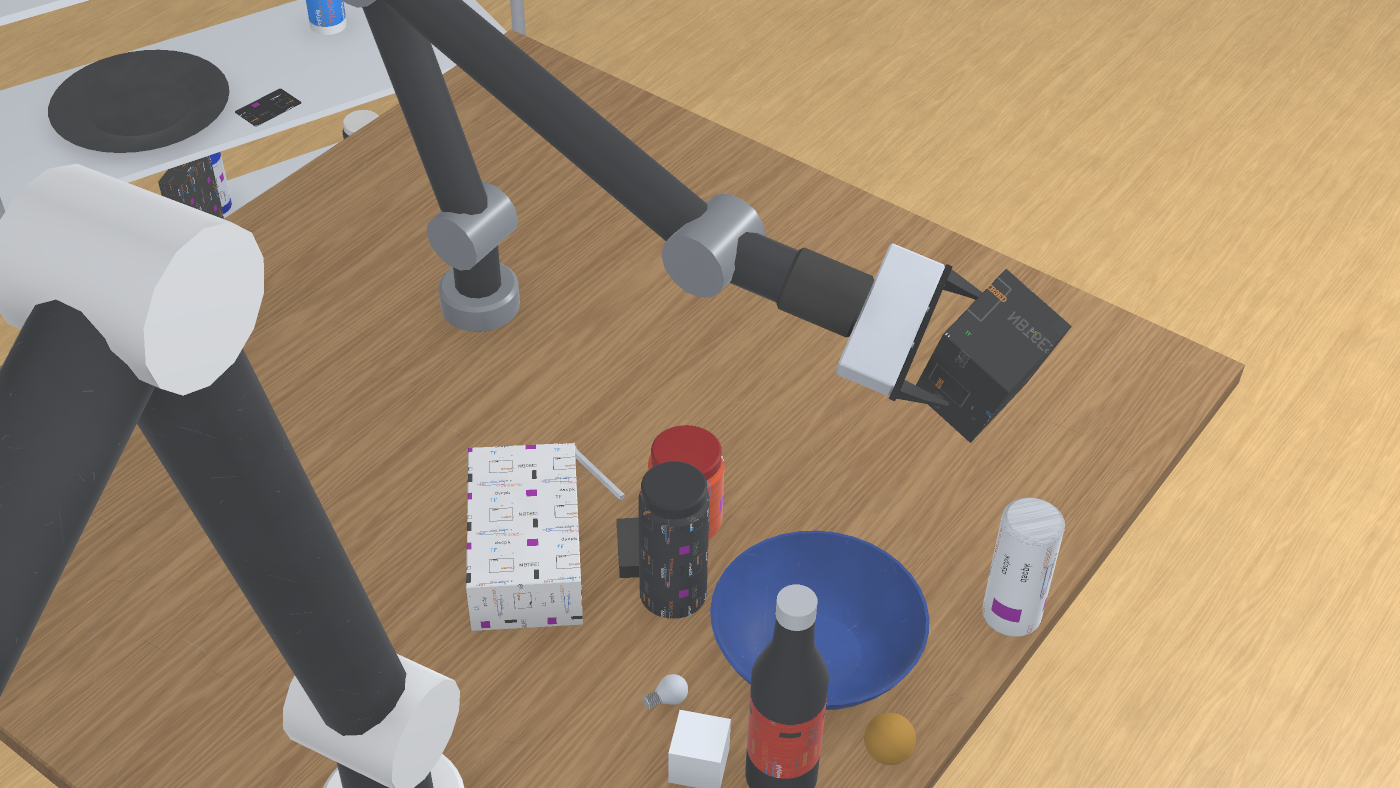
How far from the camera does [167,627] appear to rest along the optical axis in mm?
1522

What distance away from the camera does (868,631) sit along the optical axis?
4.999ft

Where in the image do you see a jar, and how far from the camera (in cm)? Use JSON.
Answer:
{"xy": [673, 539], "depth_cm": 145.4}

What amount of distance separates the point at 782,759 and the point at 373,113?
178.5 cm

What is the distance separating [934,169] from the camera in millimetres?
3018

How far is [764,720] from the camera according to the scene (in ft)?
4.370

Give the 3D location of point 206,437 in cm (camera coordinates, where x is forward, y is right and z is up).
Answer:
(91.4, -26.2, -2.3)

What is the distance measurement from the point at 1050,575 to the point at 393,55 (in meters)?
0.769

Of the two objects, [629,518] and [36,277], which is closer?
[36,277]

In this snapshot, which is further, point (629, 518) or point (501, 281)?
point (501, 281)

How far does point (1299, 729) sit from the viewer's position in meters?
2.201

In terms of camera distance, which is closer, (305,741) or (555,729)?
(305,741)

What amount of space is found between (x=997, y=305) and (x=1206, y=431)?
1.311 metres

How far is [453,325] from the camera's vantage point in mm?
1800

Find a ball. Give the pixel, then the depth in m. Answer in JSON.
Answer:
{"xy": [890, 738], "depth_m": 1.406}

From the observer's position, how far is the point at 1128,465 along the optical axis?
1680mm

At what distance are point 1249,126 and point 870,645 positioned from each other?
1952 millimetres

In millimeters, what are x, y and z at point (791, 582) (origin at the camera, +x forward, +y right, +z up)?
(1546, 82, -169)

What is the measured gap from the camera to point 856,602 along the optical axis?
1538 mm
